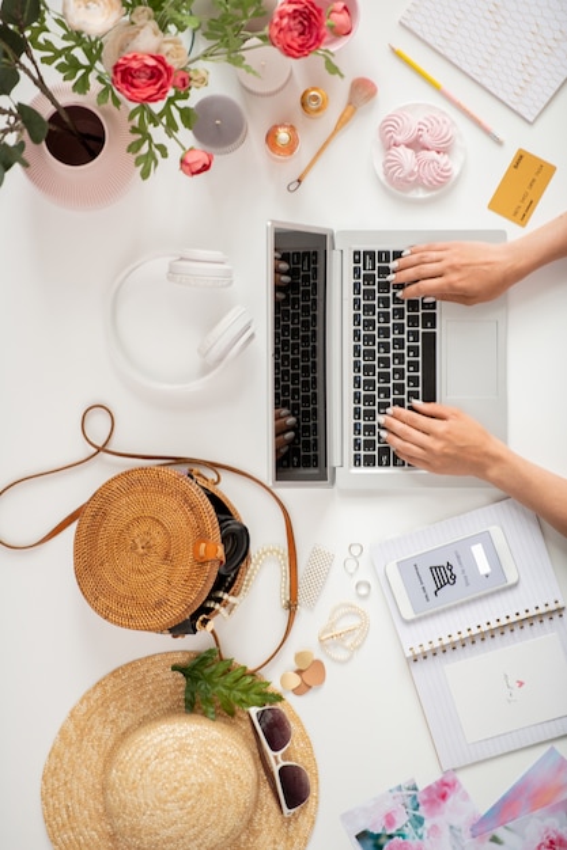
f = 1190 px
lens-to-round rattan bag near 159,550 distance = 5 feet
depth reading for the white over-ear headphones near 176,319 = 5 feet
lens-to-smartphone near 452,573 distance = 5 feet
the surface at 74,729 depth estimate = 5 feet
the open laptop near 371,355 z-depth = 5 feet
distance from camera to the surface at 529,219 = 5 feet
the surface at 560,390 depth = 5 feet
distance from the surface at 42,664 to the surface at 529,219 = 3 feet
